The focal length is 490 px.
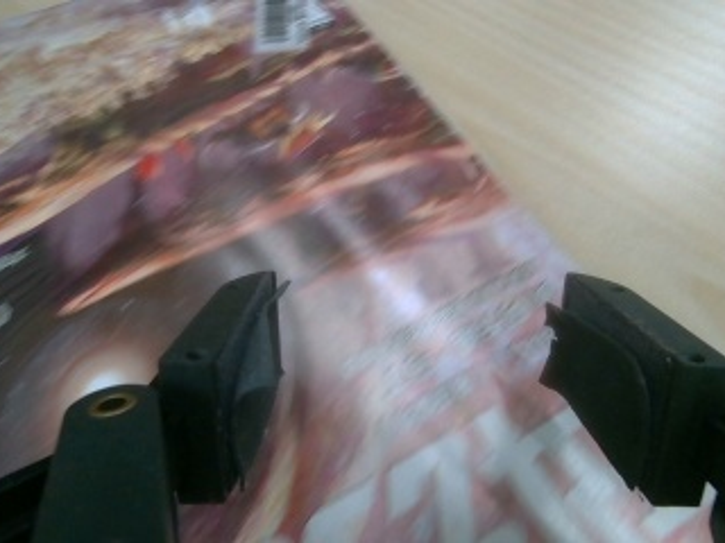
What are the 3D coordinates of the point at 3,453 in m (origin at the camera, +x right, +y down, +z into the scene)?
(-0.084, 0.043, 0.116)

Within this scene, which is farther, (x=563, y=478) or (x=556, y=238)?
(x=556, y=238)

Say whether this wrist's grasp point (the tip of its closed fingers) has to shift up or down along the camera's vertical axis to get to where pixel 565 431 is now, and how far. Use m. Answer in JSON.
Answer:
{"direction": "down", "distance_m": 0.031}

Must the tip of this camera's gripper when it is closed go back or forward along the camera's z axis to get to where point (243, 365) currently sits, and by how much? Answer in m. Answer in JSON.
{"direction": "back", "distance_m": 0.037}

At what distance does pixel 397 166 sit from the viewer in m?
0.153

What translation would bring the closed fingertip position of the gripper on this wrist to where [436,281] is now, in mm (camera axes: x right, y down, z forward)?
(9, -4, 21)

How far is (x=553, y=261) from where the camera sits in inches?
5.32

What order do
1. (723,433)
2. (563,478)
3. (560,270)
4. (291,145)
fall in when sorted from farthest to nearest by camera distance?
1. (291,145)
2. (560,270)
3. (563,478)
4. (723,433)

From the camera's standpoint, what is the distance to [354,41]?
185mm

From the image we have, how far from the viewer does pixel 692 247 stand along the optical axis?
0.461ft

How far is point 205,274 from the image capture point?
137mm

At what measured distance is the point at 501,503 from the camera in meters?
0.107

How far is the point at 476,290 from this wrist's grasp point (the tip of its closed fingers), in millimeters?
27

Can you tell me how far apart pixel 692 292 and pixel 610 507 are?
65mm

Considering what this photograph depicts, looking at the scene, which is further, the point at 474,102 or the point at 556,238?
the point at 474,102

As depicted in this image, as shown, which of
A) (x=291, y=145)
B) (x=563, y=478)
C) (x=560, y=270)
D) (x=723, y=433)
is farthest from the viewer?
(x=291, y=145)

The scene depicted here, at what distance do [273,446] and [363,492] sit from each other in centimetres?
2.3

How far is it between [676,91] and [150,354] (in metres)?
0.194

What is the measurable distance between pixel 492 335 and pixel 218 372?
79mm

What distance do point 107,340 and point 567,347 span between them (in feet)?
0.364

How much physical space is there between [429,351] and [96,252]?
9.8 centimetres

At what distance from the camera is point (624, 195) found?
0.488 feet

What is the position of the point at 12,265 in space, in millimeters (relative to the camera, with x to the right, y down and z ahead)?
(-99, -2, 141)

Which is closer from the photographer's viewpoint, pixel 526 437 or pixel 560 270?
pixel 526 437

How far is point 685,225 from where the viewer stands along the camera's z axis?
145mm

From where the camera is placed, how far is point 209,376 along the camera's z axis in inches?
2.59

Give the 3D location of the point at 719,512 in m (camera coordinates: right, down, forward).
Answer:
(0.047, 0.032, 0.063)
